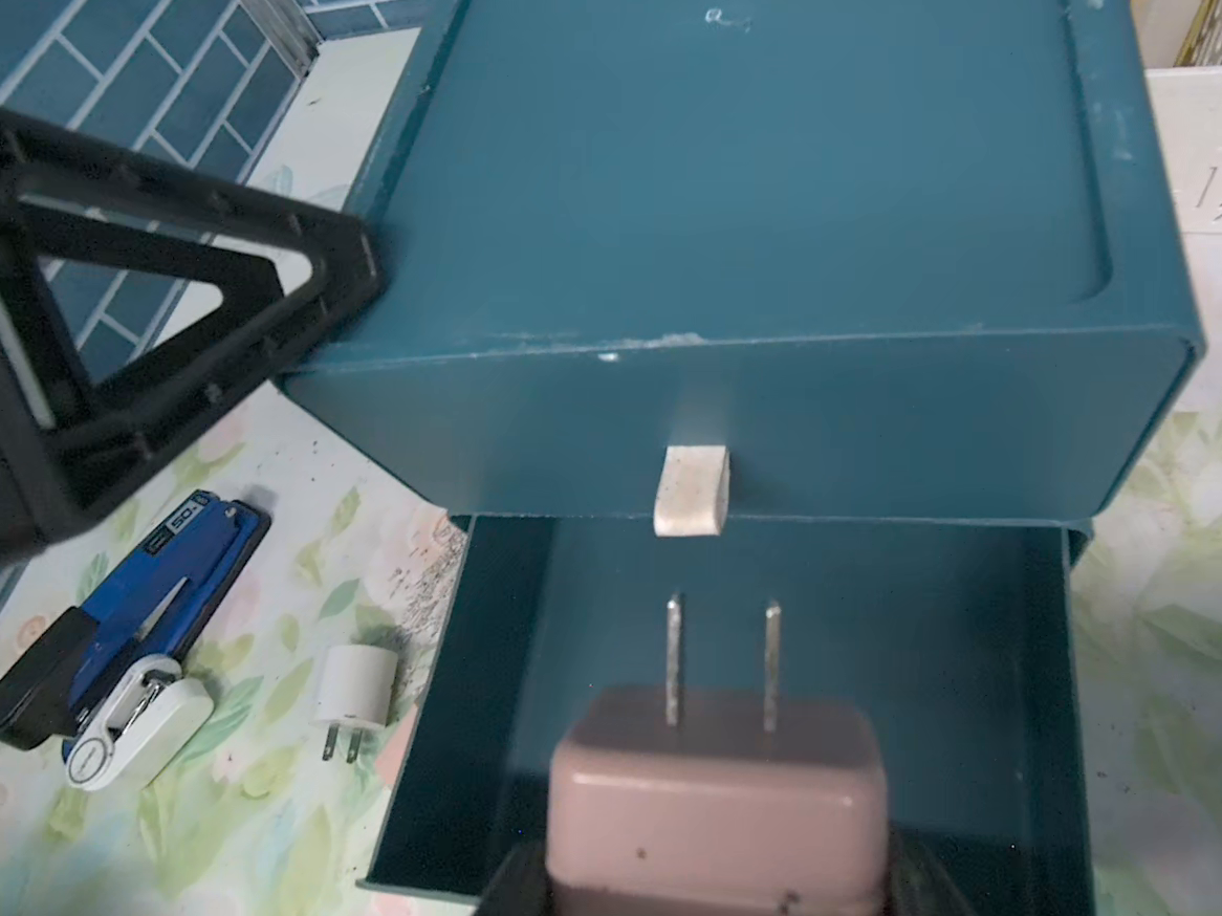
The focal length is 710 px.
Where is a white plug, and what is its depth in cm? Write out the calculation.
Location: (355, 669)
Edges: (347, 761), (360, 645)
Size in the image = √((360 - 347)² + (761 - 645)²) = 117 px
True size ≈ 6.0 cm
Distance = focal length · true size / size in the image = 710 · 6.0 / 117 = 36.4 cm
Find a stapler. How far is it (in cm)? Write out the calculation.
Location: (96, 687)
Edges: (92, 593), (212, 704)
Size in the image = √((212 - 92)² + (704 - 593)²) = 163 px
True size ≈ 8.8 cm
Distance = focal length · true size / size in the image = 710 · 8.8 / 163 = 38.3 cm
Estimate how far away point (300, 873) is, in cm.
34.3
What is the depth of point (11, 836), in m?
0.392
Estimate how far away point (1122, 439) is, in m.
0.144
